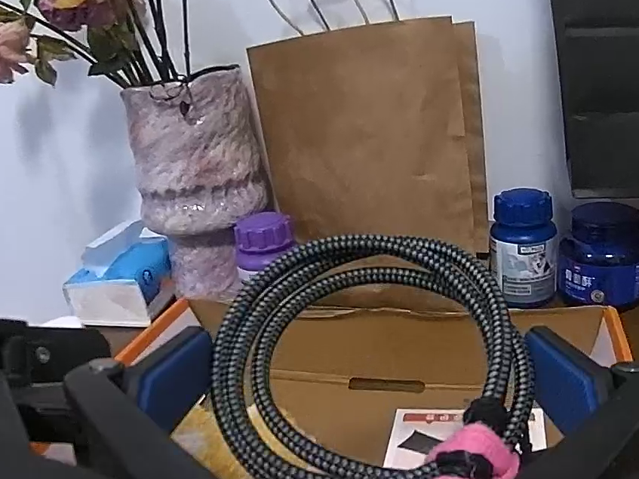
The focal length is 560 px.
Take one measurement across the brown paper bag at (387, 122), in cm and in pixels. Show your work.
Physical size ≈ 21.3 cm
Endpoints: (258, 113), (482, 130)
Size in pixels = sqrt((482 - 258)^2 + (130 - 113)^2) = 225 px
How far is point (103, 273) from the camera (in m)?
0.535
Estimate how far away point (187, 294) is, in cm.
55.0
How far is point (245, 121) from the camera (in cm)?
53.0
